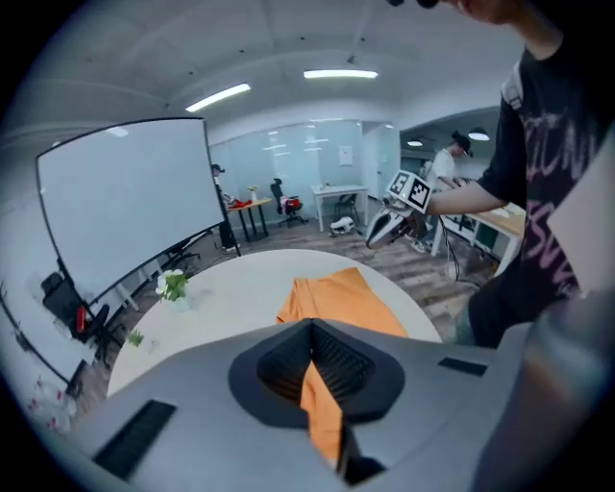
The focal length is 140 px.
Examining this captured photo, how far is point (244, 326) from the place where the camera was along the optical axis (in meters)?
0.349

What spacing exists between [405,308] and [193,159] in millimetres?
1430

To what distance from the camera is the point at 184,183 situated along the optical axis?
786mm

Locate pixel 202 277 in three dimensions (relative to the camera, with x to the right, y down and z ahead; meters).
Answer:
(-0.493, 0.135, 0.585)

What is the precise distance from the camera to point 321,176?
326.8 cm

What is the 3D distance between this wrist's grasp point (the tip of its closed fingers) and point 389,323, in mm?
270

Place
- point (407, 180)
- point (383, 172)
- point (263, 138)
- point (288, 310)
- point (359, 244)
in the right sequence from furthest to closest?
point (383, 172)
point (263, 138)
point (359, 244)
point (288, 310)
point (407, 180)

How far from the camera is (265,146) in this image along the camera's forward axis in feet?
9.602

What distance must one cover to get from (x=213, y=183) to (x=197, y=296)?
0.937 metres

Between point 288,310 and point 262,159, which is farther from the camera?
point 262,159

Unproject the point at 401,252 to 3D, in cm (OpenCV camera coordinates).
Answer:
(125.1, 5.1, 174.1)

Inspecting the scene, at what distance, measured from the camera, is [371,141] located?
10.373ft

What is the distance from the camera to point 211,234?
3.712m

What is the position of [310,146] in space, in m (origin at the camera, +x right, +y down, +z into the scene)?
(0.076, -2.376, 2.960)

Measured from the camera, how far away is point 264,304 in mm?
415

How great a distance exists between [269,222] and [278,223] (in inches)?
10.99

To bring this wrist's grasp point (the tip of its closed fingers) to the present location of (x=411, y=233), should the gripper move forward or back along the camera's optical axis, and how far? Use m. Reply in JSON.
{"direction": "forward", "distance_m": 0.187}

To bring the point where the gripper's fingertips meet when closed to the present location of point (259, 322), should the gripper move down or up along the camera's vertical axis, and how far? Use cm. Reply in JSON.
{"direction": "down", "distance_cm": 14.7}

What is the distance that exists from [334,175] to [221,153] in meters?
2.879

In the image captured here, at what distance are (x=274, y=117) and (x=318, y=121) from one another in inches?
40.44

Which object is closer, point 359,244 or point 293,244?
point 359,244

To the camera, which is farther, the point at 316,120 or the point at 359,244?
the point at 316,120

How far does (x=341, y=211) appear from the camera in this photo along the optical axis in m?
3.425

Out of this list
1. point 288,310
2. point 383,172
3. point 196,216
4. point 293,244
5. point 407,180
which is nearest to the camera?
point 407,180

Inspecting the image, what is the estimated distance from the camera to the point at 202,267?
2156mm

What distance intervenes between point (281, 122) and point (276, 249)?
2940mm

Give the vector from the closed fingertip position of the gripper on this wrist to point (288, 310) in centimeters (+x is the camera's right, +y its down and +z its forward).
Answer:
(-5.9, 11.5, 26.0)
